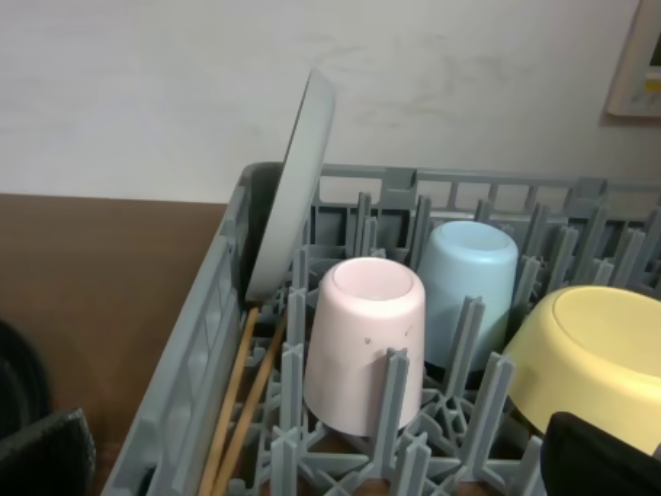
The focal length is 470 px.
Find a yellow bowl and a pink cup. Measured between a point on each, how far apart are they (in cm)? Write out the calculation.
Yellow bowl: at (623, 371), depth ~ 22.5 cm
Pink cup: at (362, 342), depth ~ 24.5 cm
Gap in the image plane ~ 12.5 cm
Depth gap = 24.5 - 22.5 = 2.0 cm
Distance = sqrt(gap in the image plane**2 + depth gap**2) = sqrt(12.5**2 + 2.0**2) = 12.7 cm
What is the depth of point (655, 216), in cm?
42.6
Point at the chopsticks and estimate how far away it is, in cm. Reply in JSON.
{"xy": [244, 416], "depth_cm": 28.2}
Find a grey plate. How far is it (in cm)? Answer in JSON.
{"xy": [289, 189], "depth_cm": 28.4}
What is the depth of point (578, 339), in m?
0.244
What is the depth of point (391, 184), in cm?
46.8
